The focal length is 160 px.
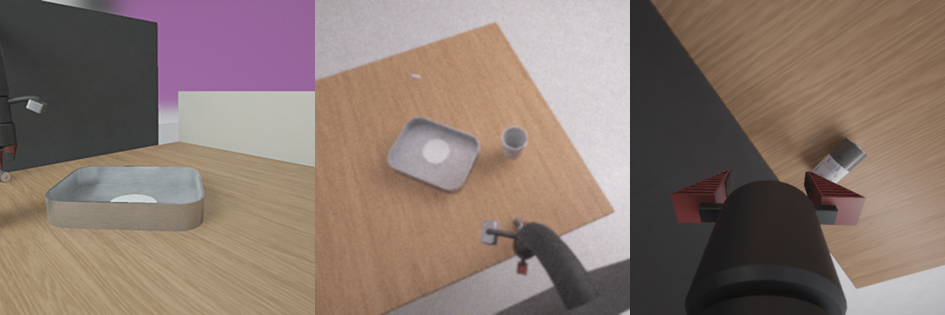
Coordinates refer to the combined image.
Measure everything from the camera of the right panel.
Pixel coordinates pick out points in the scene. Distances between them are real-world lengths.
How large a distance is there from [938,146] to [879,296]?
2.048m

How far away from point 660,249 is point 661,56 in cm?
38.3

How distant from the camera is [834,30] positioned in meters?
0.129

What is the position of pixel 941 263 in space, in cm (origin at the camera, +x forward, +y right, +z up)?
(28.7, 24.1, -16.9)

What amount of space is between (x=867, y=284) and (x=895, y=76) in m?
0.339

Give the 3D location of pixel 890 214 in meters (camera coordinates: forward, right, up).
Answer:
(0.227, 0.131, -0.075)

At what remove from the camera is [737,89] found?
139 mm

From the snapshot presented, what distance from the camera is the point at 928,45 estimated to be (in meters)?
0.142

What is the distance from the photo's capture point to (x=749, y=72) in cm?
13.4

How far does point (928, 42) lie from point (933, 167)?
0.412 ft

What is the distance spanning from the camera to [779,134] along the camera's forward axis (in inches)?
6.36

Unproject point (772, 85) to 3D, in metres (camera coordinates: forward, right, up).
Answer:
(0.141, -0.015, 0.064)

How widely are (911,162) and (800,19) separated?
7.04 inches

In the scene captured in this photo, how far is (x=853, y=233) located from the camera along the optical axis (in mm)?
239

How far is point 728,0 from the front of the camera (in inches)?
4.41

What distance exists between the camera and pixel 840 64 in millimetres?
140

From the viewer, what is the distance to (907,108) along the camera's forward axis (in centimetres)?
16.4
